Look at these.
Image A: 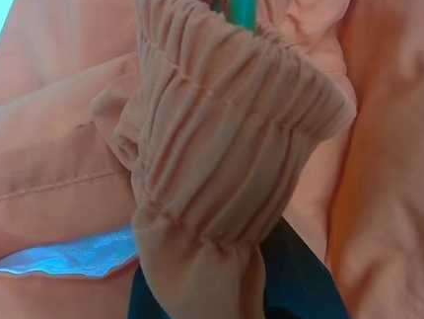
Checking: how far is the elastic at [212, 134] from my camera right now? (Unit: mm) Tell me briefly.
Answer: Looks like 58 mm.
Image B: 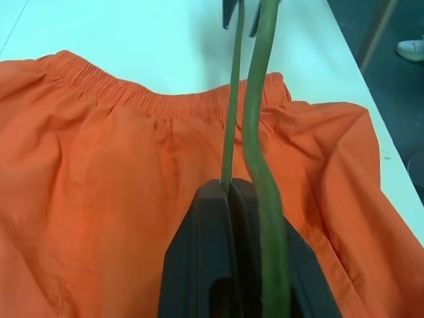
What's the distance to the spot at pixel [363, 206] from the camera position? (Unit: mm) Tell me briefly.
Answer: Looks like 164 mm.
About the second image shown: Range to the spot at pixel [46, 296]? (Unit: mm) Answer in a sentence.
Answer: The camera is 155 mm from the spot at pixel [46, 296].
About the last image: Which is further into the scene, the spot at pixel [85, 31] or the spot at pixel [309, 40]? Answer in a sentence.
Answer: The more distant is the spot at pixel [85, 31].
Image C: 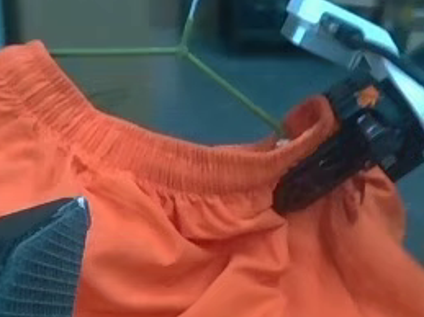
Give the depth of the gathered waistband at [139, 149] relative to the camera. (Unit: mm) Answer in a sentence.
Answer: I'd estimate 346 mm.
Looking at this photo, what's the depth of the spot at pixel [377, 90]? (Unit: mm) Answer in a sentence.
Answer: It's roughly 338 mm from the lens.
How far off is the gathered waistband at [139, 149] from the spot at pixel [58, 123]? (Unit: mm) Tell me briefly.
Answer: Just about 44 mm.
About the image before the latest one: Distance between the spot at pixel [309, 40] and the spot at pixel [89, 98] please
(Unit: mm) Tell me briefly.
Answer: roughly 214 mm
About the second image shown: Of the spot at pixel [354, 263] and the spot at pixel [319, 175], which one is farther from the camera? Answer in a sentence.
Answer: The spot at pixel [319, 175] is the farther one.
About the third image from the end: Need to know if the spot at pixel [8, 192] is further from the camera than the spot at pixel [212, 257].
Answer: yes
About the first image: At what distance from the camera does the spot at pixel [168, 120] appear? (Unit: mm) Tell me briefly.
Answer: About 60 mm.
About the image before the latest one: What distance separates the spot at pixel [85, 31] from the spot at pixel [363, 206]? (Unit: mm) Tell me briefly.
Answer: approx 344 mm
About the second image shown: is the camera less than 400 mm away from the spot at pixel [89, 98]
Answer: yes
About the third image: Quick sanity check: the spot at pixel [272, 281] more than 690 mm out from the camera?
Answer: no
